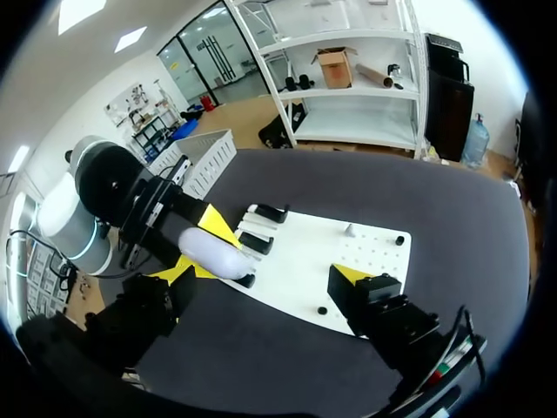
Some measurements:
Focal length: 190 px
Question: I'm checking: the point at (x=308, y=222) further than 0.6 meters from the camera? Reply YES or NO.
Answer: NO

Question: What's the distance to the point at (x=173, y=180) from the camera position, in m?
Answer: about 0.169 meters

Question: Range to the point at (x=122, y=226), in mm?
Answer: about 144 millimeters

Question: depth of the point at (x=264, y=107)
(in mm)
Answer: about 2743 millimeters

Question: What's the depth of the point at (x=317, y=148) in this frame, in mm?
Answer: about 1540 millimeters

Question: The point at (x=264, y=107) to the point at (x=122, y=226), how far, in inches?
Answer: about 120.1 inches

